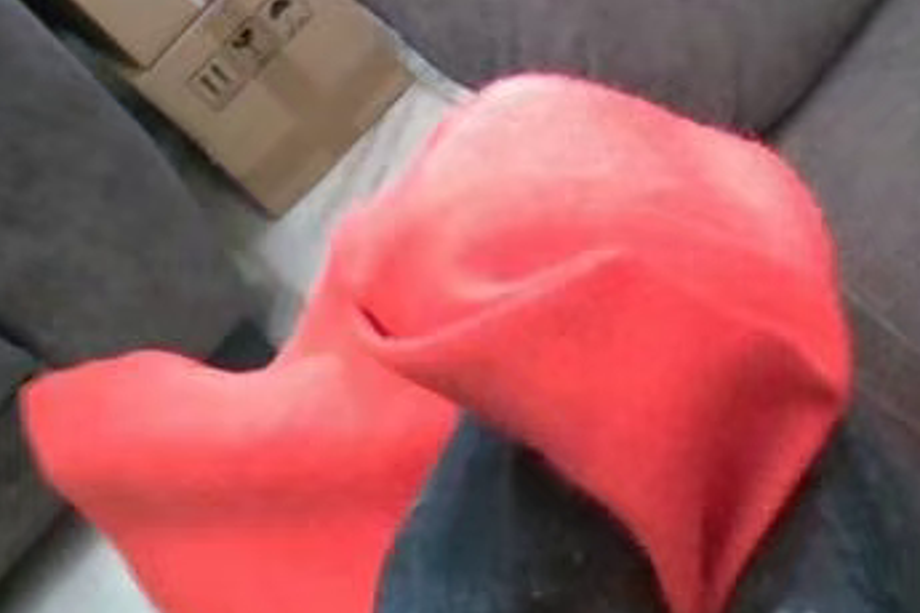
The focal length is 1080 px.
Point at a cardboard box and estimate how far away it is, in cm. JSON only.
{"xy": [284, 73], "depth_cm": 118.3}
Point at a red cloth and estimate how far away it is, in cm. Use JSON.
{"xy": [593, 270], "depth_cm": 5.8}
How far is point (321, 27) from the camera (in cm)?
118.5
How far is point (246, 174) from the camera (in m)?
1.21
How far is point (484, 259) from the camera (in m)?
0.06
